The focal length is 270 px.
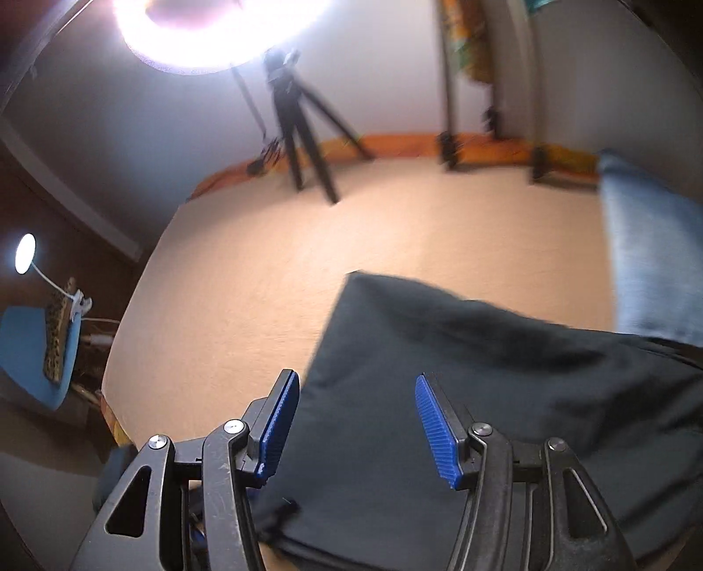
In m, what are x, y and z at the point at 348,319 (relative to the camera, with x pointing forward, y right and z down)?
(0.231, -0.003, 0.015)

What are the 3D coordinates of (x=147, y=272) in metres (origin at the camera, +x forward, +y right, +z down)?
(0.461, -0.435, -0.061)

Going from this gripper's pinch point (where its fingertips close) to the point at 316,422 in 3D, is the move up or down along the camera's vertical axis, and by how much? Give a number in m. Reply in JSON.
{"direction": "down", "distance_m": 0.058}

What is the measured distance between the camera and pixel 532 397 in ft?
0.508

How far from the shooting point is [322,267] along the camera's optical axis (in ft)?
0.939

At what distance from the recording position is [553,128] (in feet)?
0.786

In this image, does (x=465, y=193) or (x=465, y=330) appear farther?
(x=465, y=193)

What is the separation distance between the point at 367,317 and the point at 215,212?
370 millimetres

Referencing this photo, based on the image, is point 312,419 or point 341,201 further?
point 341,201

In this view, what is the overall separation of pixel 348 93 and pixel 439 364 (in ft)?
1.193

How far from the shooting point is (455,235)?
9.63 inches

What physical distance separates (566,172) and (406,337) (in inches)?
11.43

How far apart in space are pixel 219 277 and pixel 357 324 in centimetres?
22.7

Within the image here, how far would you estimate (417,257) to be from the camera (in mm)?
250

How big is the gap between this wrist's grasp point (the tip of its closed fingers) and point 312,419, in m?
0.096

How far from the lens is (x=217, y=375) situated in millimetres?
280

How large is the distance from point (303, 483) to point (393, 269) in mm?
202

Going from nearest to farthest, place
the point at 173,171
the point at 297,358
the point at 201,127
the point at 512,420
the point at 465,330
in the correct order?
the point at 512,420 < the point at 465,330 < the point at 297,358 < the point at 201,127 < the point at 173,171

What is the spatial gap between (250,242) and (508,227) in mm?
315

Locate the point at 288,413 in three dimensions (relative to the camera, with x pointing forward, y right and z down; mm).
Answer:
(91, -23, 40)

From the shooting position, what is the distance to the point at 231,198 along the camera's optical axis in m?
0.429

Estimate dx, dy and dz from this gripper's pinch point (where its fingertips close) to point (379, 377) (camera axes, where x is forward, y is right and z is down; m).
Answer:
(0.072, 0.020, 0.021)

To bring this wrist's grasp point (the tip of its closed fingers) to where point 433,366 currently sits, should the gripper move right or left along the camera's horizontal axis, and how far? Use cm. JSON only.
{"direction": "right", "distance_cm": 5.9}

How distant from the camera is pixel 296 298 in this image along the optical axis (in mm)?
283

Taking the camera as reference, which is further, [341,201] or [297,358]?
[341,201]

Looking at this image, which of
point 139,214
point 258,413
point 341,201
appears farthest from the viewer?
point 139,214

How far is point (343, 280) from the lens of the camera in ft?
0.888
